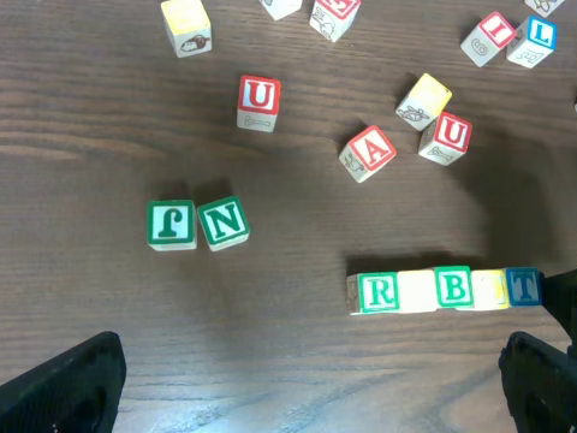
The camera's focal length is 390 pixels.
Distance of the green cube at pixel (171, 221) from the lens?
262 mm.
gripper aperture needed for the green cube at pixel (171, 221)?
30 mm.
